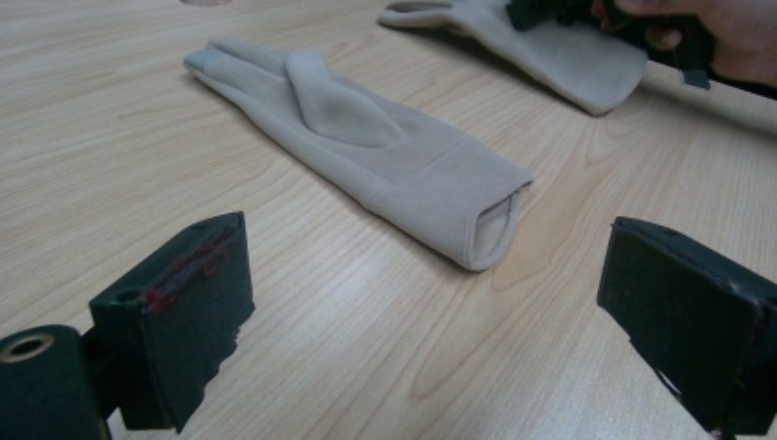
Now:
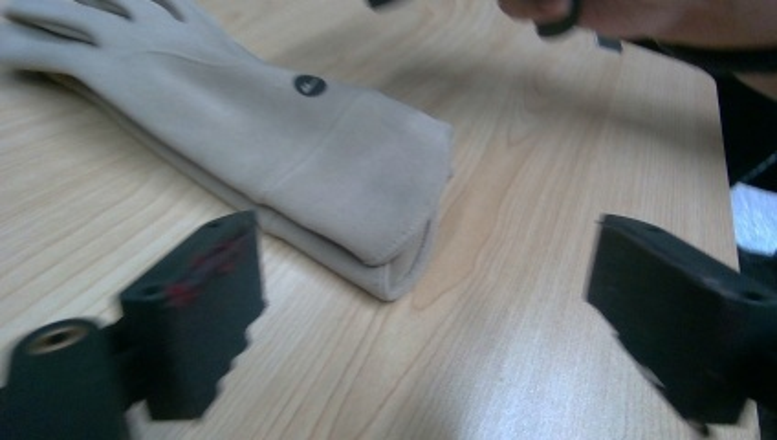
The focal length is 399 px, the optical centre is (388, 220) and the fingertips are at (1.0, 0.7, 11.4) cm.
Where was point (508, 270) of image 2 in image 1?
[583, 269]
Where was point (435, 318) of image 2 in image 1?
[512, 299]
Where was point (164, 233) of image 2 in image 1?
[283, 206]
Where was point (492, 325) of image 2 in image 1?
[566, 312]
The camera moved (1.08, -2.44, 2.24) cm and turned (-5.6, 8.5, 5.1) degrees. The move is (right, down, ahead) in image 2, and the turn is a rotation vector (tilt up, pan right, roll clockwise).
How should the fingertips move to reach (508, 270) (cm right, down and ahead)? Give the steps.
Same point in image 1: (583, 269)
Lens distortion: small
Without the rotation = (583, 269) rotated by (5.6, -8.5, -5.1) degrees = (515, 214)
Shift in y = 214 - 270 = -56 px
Pixels from centre = 214 - 220 = -6 px
Depth = (focal length · move down - pixels from centre · move ahead) / shift = (399 · (-2.44) - (-6) · 2.24) / (-56) = (-973.56 - (-13.44)) / (-56) = -960.12 / (-56) = 17.1 cm
Right of the camera = (x - centre x) · depth / focal length = (508 - 388) · 17.1 / 399 = 5.1 cm
Down from the camera = (y - centre y) · depth / focal length = (270 - 220) · 17.1 / 399 = 2.1 cm
Offset = (right, down, depth) - fingertips = (5.1, 2.1, 17.1) - (1.0, 0.7, 11.4) = (4.1, 1.4, 5.7) cm
Between the fingers? no
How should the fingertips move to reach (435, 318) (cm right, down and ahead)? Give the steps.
Same point in image 1: (512, 299)
Lens distortion: small
Without the rotation = (512, 299) rotated by (5.6, -8.5, -5.1) degrees = (453, 249)
Shift in y = 249 - 318 = -69 px
Pixels from centre = 249 - 220 = 29 px
Depth = (focal length · move down - pixels from centre · move ahead) / shift = (399 · (-2.44) - 29 · 2.24) / (-69) = (-973.56 - 64.96) / (-69) = -1038.52 / (-69) = 15.1 cm
Right of the camera = (x - centre x) · depth / focal length = (435 - 388) · 15.1 / 399 = 1.8 cm
Down from the camera = (y - centre y) · depth / focal length = (318 - 220) · 15.1 / 399 = 3.7 cm
Offset = (right, down, depth) - fingertips = (1.8, 3.7, 15.1) - (1.0, 0.7, 11.4) = (0.8, 3.0, 3.7) cm
Between the fingers? no
